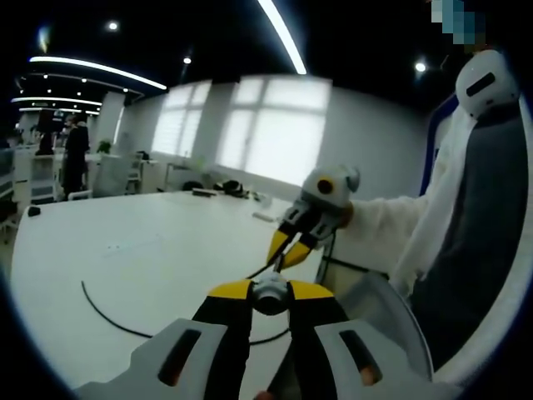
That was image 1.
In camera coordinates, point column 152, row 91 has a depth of 3.39 meters.
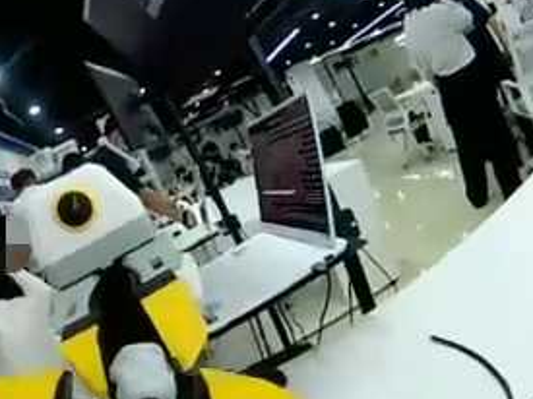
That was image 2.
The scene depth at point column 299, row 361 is 0.64 meters.
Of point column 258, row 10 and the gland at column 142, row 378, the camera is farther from point column 258, row 10.
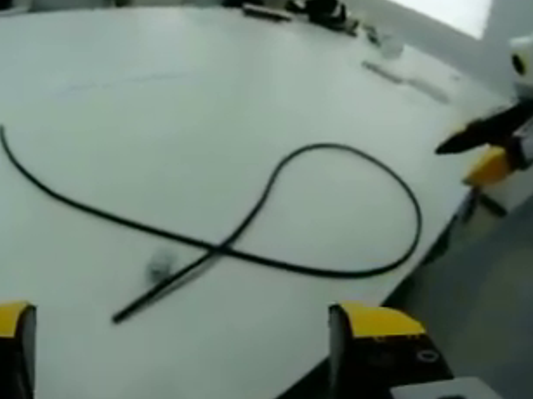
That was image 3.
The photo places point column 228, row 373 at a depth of 0.27 meters.
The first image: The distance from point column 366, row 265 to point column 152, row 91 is 6.22 meters.
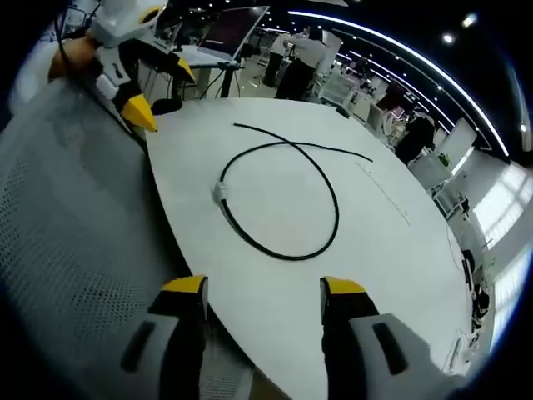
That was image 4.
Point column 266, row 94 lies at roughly 3.03 meters from the camera.
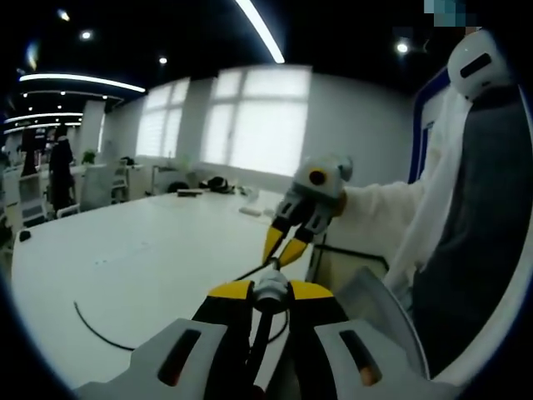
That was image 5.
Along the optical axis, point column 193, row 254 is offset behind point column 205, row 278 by 0.11 meters.
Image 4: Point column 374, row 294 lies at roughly 0.25 meters from the camera.
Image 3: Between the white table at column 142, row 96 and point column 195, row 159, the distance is 0.20 meters.
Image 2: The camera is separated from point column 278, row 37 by 5.78 meters.
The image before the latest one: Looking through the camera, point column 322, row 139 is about 0.56 meters away.
